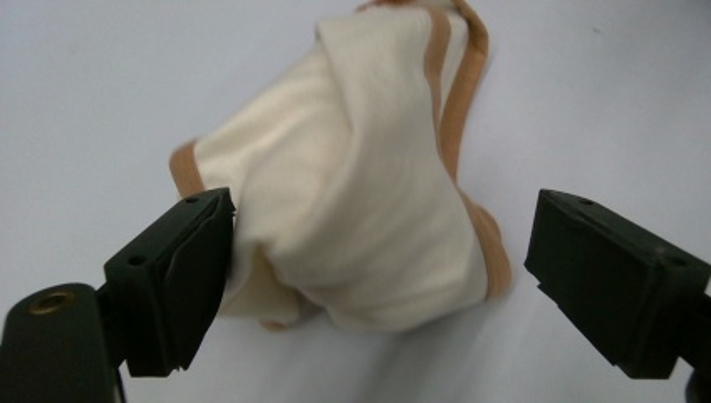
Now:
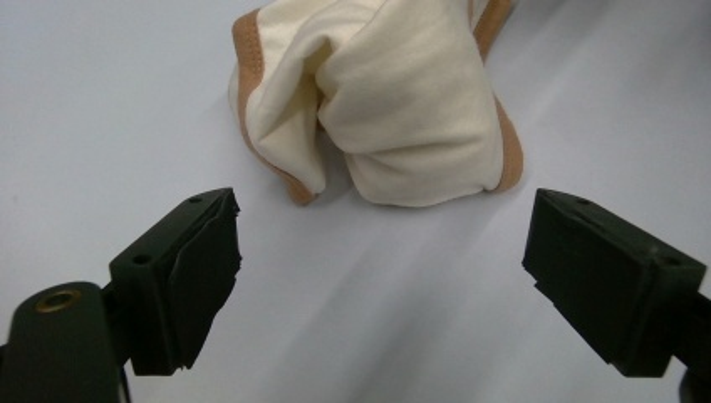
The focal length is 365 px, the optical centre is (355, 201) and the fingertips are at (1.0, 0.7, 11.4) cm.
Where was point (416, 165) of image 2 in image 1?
[389, 314]
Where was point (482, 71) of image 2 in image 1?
[452, 206]
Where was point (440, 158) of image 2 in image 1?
[414, 306]
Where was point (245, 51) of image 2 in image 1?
[185, 189]
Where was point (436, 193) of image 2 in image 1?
[418, 319]
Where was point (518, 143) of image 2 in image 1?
[504, 251]
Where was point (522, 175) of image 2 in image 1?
[511, 281]
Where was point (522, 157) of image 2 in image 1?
[508, 265]
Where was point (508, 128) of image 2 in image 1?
[491, 237]
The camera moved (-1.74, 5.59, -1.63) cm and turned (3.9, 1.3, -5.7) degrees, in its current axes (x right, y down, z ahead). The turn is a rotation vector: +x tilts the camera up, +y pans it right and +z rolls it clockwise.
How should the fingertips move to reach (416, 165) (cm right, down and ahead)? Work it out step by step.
Match in image 1: (389, 314)
Lens distortion: small
With the camera's turn undone = (389, 314) rotated by (-3.9, -1.3, 5.7) degrees = (369, 344)
Parallax in y = 344 - 165 = 179 px
Pixels from centre = 344 - 201 = 143 px
Depth = (focal length × move down - pixels from centre × move ahead) / parallax = (365 × 5.59 - 143 × (-1.63)) / 179 = (2040.35 - (-233.09)) / 179 = 2273.44 / 179 = 12.7 cm
Right of the camera = (x - centre x) × depth / focal length = (416 - 355) × 12.7 / 365 = 2.1 cm
Down from the camera = (y - centre y) × depth / focal length = (165 - 201) × 12.7 / 365 = -1.3 cm
From the fingertips = (right, down, depth) - fingertips = (2.1, -1.3, 12.7) - (1.0, 0.7, 11.4) = (1.1, -2.0, 1.3) cm
Would the fingertips close on that exact spot? no
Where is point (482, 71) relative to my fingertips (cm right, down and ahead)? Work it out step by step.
Match in image 1: (452, 206)
Lens distortion: small
With the camera's turn undone = (452, 206) rotated by (-3.9, -1.3, 5.7) degrees = (441, 240)
Parallax in y = 240 - 71 = 169 px
Pixels from centre = 240 - 201 = 39 px
Depth = (focal length × move down - pixels from centre × move ahead) / parallax = (365 × 5.59 - 39 × (-1.63)) / 169 = (2040.35 - (-63.57)) / 169 = 2103.92 / 169 = 12.4 cm
Right of the camera = (x - centre x) × depth / focal length = (482 - 355) × 12.4 / 365 = 4.3 cm
Down from the camera = (y - centre y) × depth / focal length = (71 - 201) × 12.4 / 365 = -4.4 cm
From the fingertips = (right, down, depth) - fingertips = (4.3, -4.4, 12.4) - (1.0, 0.7, 11.4) = (3.3, -5.1, 1.0) cm
Would the fingertips close on that exact spot? no
